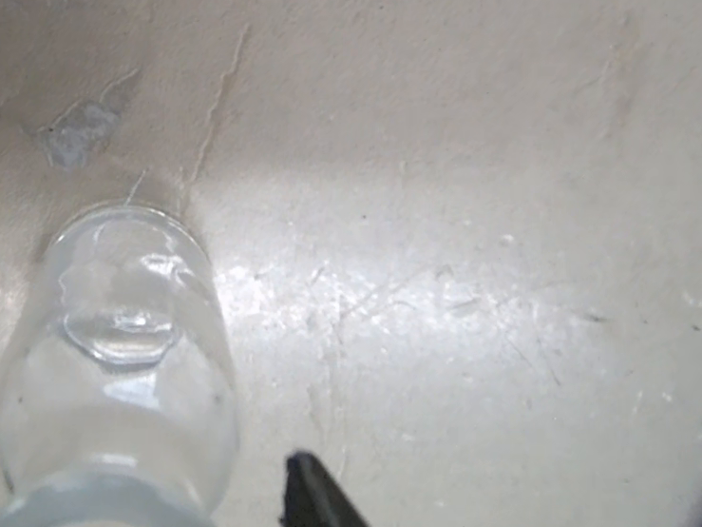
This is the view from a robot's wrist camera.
Q1. Which sits in front relative to the camera, pixel 396,28 or pixel 526,244?
A1. Pixel 396,28.

Q2. What is the Euclidean distance between pixel 688,107 and pixel 396,28? Roughly is fine.
A2. 68 mm.

Q3. Let me know the depth of pixel 303,138. Roughly is fine.
A3. 151 mm.

Q4. depth of pixel 399,132
Roughly is fine.
A4. 157 mm.

Q5. How far back from the lens is pixel 688,107? Roughly is fine.
A5. 174 mm.

Q6. what depth is pixel 467,193 at
Roughly is fine.
A6. 168 mm.

Q7. the depth at pixel 508,248? Roughly is fine.
A7. 177 mm.

